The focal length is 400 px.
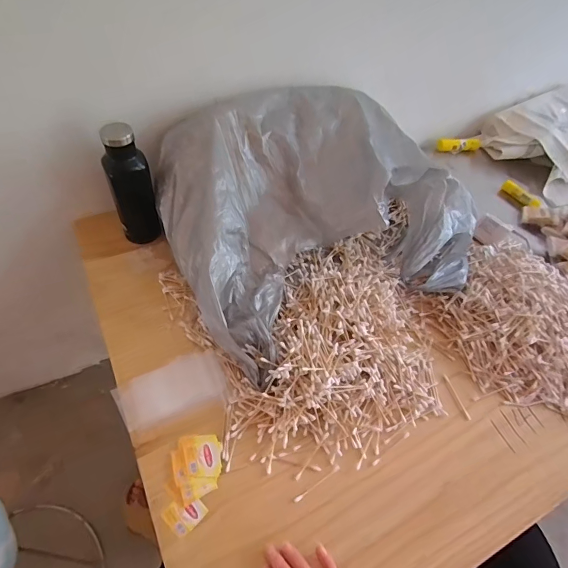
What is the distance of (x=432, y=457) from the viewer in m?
0.538

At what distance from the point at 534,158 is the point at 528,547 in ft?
2.976

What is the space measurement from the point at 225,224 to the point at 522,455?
521 millimetres

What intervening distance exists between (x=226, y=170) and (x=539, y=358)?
554 millimetres

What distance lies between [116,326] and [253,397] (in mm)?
245

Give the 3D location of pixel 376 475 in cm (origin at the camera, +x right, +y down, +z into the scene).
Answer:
(11.8, 24.5, 51.6)

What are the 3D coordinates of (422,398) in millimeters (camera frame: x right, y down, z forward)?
(198, 163, 575)

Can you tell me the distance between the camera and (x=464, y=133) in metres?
1.173

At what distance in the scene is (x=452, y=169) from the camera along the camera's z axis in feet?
3.480

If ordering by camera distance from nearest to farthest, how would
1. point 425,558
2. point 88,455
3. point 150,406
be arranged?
point 425,558, point 150,406, point 88,455

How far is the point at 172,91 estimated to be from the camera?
0.658 meters

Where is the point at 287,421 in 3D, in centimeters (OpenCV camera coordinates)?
(0.4, 18.3, 53.8)

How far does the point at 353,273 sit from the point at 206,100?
38.3 centimetres

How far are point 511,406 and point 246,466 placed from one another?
389mm

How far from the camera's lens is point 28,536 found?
83.4 cm

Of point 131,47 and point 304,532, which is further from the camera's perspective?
point 131,47

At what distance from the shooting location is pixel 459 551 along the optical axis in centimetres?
46.8

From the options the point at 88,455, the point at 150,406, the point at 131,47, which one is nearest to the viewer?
the point at 150,406

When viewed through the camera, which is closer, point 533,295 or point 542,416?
point 542,416

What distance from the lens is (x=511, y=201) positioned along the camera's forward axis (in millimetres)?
967

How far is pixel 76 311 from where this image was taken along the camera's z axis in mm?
994

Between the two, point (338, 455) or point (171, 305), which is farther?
point (171, 305)

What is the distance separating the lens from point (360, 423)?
1.817ft
